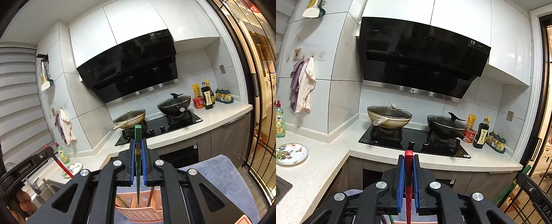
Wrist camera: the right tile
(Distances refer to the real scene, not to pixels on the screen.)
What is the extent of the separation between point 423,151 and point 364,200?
2.672 feet

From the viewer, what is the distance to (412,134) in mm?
1099

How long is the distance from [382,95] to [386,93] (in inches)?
1.76

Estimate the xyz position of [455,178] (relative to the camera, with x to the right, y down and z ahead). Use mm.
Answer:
(270, 424, 780)

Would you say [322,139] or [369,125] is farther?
[369,125]

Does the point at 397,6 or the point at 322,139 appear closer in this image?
the point at 322,139

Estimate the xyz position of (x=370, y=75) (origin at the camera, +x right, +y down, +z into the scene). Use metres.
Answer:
(-0.360, -0.308, 1.081)

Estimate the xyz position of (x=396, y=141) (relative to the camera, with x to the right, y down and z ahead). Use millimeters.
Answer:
(-119, 198, 903)

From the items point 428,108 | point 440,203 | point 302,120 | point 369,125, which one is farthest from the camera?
point 428,108

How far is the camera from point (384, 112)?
87.7cm

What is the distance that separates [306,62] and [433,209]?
82.6 cm

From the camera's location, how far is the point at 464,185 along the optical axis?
803 millimetres

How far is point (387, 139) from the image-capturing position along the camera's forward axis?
2.979 feet

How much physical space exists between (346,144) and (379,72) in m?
0.63

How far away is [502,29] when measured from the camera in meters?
0.78

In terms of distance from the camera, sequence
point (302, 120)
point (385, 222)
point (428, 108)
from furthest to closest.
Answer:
1. point (428, 108)
2. point (302, 120)
3. point (385, 222)

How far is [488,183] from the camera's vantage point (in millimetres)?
821

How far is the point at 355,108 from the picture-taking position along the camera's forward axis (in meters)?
1.12

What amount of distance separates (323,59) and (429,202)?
0.78m

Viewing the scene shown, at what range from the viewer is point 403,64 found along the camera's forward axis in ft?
3.28

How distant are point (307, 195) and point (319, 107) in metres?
0.48

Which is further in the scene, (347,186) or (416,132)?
(416,132)

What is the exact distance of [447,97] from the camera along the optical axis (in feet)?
3.98
